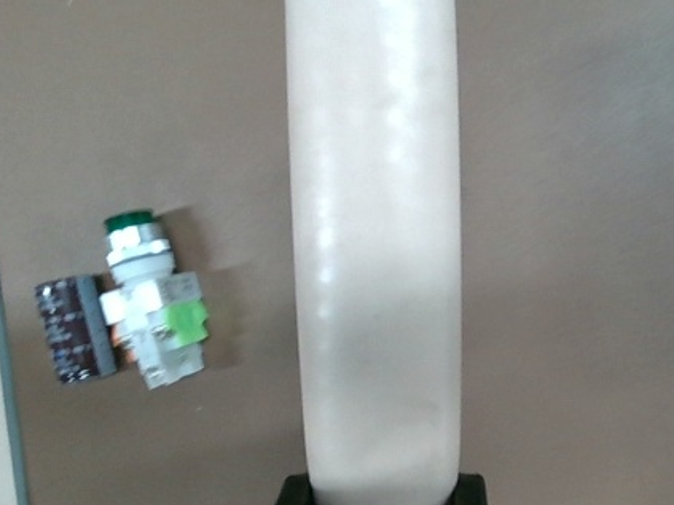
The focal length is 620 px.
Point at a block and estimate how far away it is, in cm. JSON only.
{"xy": [72, 328], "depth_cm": 29.9}
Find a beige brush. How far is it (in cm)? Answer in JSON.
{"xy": [373, 217], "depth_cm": 12.7}
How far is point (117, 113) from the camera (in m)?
0.304
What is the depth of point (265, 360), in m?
0.306
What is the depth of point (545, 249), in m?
0.276
